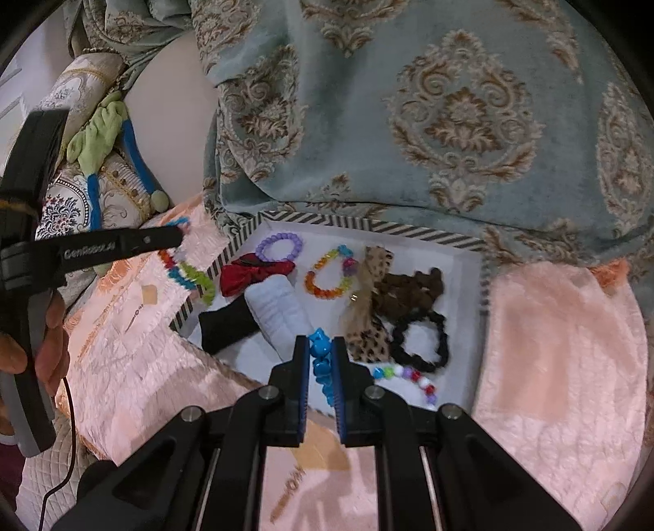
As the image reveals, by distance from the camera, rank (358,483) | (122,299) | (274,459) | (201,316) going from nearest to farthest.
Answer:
1. (358,483)
2. (274,459)
3. (201,316)
4. (122,299)

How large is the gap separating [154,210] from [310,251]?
0.673 meters

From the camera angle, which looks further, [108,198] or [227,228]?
[108,198]

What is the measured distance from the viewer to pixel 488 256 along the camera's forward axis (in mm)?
230

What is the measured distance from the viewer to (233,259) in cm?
34.9

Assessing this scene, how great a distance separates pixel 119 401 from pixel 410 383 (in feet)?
1.172

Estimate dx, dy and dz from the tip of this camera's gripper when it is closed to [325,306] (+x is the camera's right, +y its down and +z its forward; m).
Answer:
(0.009, -0.006, 0.149)

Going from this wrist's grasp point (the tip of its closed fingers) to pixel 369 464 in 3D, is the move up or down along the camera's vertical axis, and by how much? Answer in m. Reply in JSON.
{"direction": "down", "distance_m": 0.116}

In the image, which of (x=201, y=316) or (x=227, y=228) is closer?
(x=201, y=316)

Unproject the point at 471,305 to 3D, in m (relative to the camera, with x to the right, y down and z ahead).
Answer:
(0.166, 0.028, 0.229)

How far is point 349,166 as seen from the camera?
331 mm

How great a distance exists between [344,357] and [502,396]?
18.4cm

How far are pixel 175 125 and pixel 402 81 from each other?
0.559 m

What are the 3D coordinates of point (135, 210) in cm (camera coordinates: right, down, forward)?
(-57.7, -21.9, 62.7)

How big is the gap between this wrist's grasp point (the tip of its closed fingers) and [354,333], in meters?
0.104

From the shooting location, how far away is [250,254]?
1.146 ft

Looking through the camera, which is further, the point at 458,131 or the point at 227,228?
the point at 227,228

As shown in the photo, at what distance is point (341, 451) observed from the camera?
175 millimetres

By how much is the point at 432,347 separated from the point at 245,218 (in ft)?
1.191

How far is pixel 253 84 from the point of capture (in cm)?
30.4

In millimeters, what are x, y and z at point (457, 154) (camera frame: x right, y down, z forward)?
(179, -158, 251)

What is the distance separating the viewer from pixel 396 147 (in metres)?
0.284

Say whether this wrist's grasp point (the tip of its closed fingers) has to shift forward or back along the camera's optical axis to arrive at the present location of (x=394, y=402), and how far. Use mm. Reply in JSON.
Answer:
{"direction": "back", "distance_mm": 58}

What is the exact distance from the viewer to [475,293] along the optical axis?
0.231 m

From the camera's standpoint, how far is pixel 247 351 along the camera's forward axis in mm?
264

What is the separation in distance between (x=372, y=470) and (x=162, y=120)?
2.715ft

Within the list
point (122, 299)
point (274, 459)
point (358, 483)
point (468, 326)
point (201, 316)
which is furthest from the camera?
point (122, 299)
